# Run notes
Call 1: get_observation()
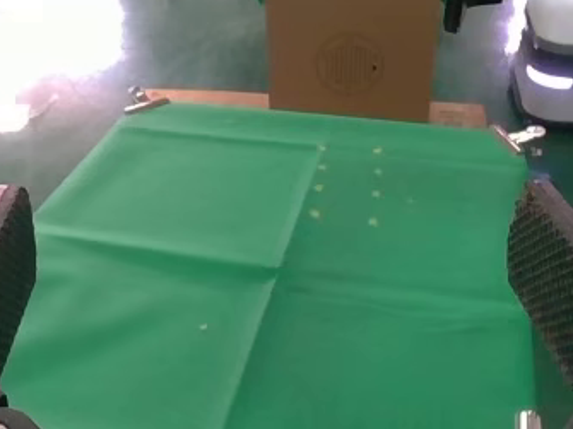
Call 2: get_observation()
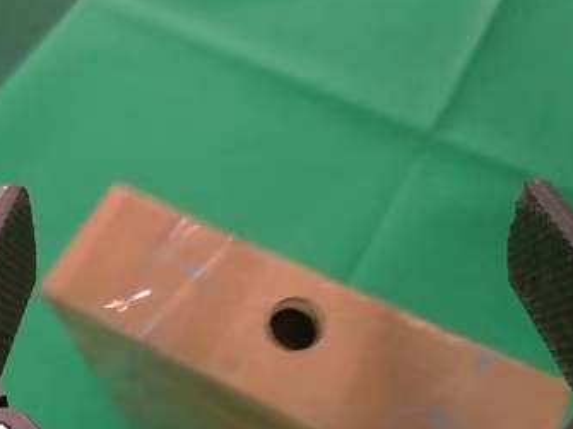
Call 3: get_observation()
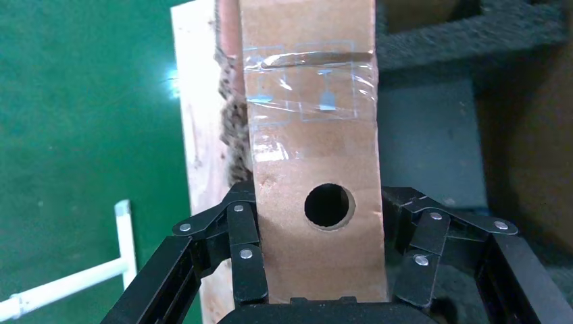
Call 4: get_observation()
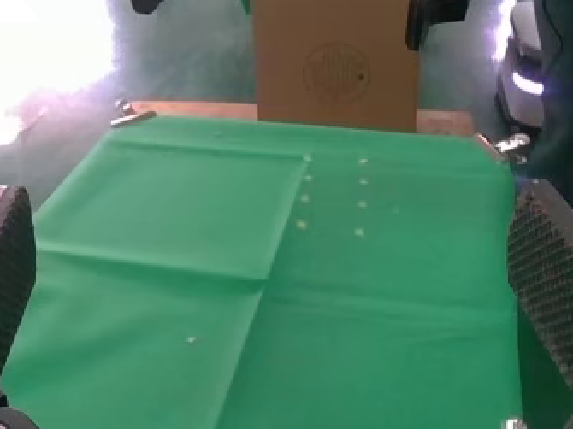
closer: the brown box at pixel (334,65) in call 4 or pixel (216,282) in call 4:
pixel (216,282) in call 4
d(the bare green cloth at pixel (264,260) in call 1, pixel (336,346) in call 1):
14.2 centimeters
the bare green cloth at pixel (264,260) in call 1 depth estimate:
85.0 centimeters
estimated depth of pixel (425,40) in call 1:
175.6 centimeters
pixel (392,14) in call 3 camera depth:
35.5 centimeters
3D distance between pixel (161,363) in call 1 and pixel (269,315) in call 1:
12.6 centimeters
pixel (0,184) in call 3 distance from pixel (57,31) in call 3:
31.6 centimeters
